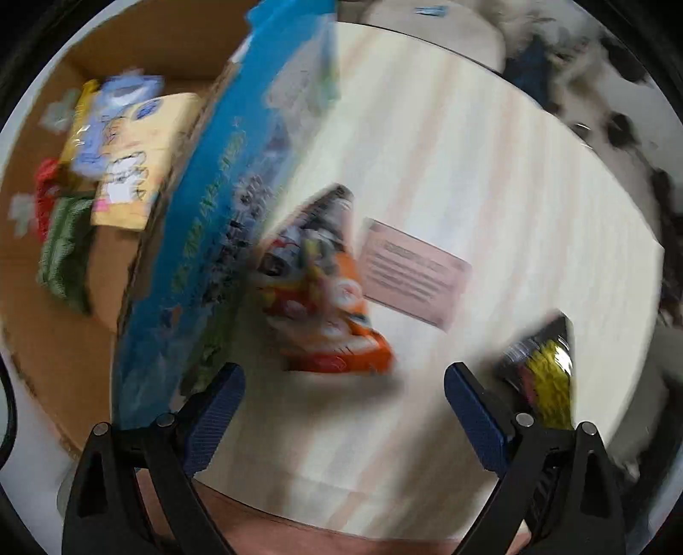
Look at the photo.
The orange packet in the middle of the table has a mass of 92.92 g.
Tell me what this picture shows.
A two-fingered gripper is over a pale striped tabletop with colorful snack-like packets, a pink card and an open cardboard box holding more packets.
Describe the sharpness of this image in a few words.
Blurry, with visible motion blur
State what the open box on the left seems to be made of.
It seems to be made of cardboard.
Along the viewing direction, how far away is the yellow packet at (x=137, y=171)?
10.4 centimetres
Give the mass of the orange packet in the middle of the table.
The orange packet has a mass of 92.92 g.
